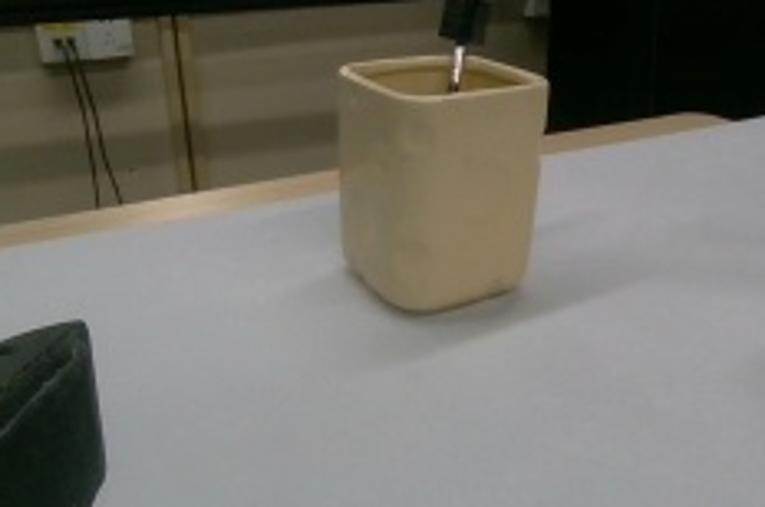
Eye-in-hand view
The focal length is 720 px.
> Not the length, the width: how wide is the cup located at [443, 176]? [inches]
I'd say 3.8 inches.
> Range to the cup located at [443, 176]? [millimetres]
The depth is 316 millimetres.
